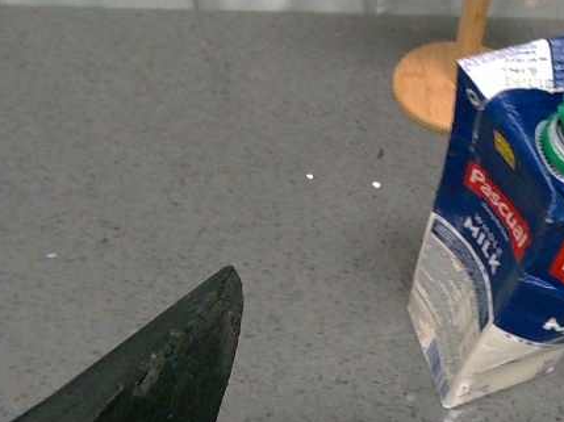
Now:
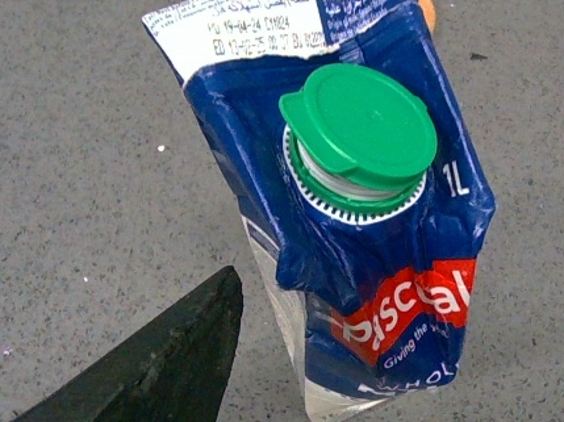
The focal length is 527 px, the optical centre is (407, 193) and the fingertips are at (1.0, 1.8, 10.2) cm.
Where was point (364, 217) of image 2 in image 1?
out of view
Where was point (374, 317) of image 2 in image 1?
out of view
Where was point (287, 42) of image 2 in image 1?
[536, 83]
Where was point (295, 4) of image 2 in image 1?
[540, 61]
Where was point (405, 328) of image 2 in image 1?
out of view
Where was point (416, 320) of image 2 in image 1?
out of view
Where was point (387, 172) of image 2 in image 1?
out of view
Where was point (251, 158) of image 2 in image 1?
[531, 144]
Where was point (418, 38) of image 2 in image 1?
out of view
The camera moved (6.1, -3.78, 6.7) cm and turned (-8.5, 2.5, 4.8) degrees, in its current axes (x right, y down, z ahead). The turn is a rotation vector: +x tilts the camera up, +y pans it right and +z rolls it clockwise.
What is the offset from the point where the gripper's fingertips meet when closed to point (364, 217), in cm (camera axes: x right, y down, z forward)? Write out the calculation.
In image 1: out of view, so can't triangulate
Estimated depth ≈ 11.1 cm
Right of the camera = (x - centre x) * depth / focal length = (364 - 407) * 11.1 / 527 = -0.9 cm
Down from the camera = (y - centre y) * depth / focal length = (217 - 193) * 11.1 / 527 = 0.5 cm
Offset = (right, down, depth) - fingertips = (-0.9, 0.5, 11.1) - (1.0, 1.8, 10.2) = (-1.9, -1.3, 0.9) cm
Between the fingers? maybe
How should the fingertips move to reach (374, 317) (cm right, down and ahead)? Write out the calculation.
In image 1: out of view, so can't triangulate
Estimated depth ≈ 11.7 cm
Right of the camera = (x - centre x) * depth / focal length = (374 - 407) * 11.7 / 527 = -0.7 cm
Down from the camera = (y - centre y) * depth / focal length = (317 - 193) * 11.7 / 527 = 2.8 cm
Offset = (right, down, depth) - fingertips = (-0.7, 2.8, 11.7) - (1.0, 1.8, 10.2) = (-1.7, 1.0, 1.5) cm
Between the fingers? maybe
